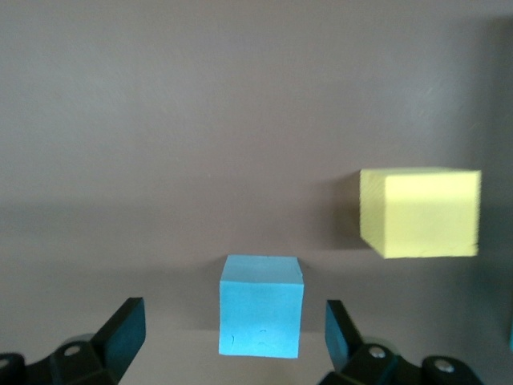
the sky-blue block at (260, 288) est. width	6 cm.
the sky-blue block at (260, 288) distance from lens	22 cm.
